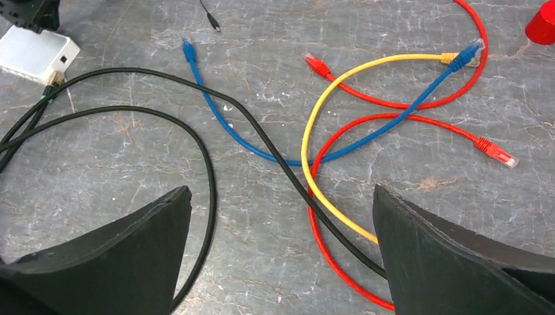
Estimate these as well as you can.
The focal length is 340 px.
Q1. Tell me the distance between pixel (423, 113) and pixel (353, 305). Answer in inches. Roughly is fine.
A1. 9

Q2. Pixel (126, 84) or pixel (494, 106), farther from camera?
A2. pixel (126, 84)

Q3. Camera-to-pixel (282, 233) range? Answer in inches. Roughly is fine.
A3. 14

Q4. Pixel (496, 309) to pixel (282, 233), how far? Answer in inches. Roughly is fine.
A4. 12

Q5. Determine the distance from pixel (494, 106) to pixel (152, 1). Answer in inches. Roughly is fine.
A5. 19

